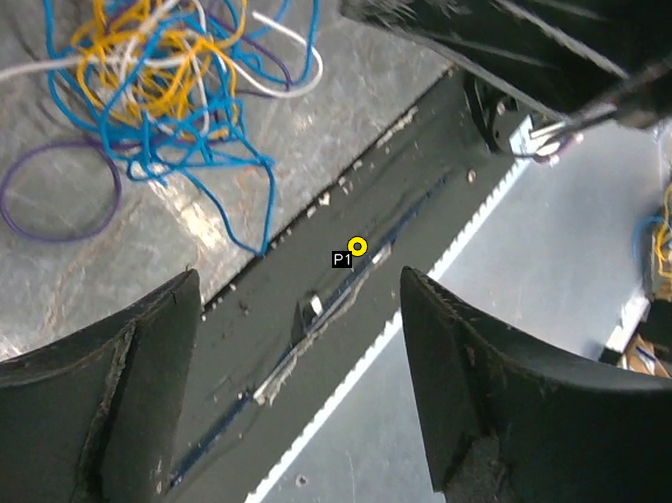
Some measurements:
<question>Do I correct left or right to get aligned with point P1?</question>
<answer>right</answer>
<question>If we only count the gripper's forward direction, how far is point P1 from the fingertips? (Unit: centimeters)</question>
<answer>9.6</answer>
